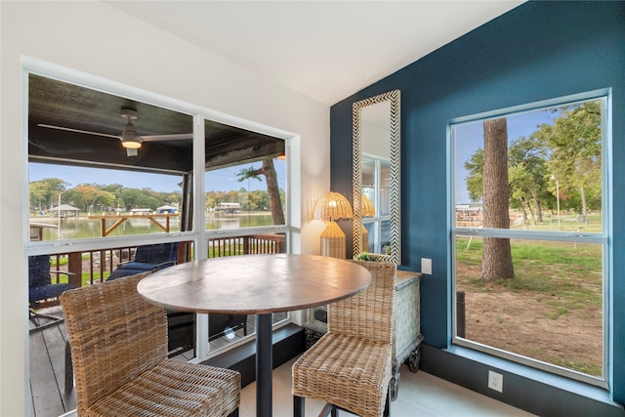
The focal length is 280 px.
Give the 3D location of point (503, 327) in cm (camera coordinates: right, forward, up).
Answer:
(152, 225, -95)

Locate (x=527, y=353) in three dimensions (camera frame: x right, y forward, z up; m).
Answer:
(1.62, 2.13, -1.09)

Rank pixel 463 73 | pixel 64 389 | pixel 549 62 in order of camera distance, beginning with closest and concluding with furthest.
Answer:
1. pixel 64 389
2. pixel 549 62
3. pixel 463 73

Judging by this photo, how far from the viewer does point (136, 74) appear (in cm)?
170

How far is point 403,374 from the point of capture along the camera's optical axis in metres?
2.40

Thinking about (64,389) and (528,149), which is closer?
(64,389)

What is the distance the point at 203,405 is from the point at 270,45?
220 centimetres

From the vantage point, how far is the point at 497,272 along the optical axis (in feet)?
7.57

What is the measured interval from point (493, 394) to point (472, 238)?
1.15 metres

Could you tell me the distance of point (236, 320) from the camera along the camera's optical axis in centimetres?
248

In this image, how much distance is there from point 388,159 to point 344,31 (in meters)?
1.14

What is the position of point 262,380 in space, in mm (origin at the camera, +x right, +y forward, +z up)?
(-228, 1281, -779)

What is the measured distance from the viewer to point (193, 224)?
2133 mm

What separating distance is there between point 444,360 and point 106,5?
11.0 ft

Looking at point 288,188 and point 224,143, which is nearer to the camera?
point 224,143

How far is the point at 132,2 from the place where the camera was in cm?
158

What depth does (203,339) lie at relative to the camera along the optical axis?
2.16 meters

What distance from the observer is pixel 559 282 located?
6.71 feet

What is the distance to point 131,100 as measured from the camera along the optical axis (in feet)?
5.96

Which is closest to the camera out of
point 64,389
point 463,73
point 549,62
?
point 64,389

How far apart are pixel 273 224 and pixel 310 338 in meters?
1.14

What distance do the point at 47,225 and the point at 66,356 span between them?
79 centimetres

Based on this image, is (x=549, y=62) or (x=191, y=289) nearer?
(x=191, y=289)
